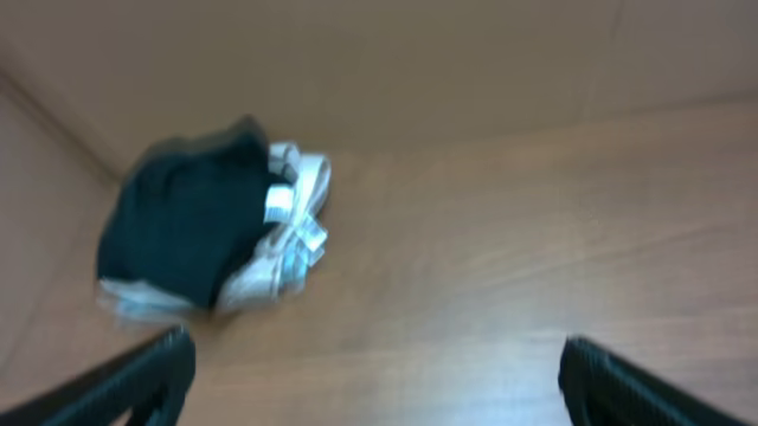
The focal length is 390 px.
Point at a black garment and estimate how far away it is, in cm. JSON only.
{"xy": [185, 230], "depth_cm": 45.3}
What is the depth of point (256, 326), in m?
0.515
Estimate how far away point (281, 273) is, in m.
0.513
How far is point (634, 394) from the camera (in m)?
0.068
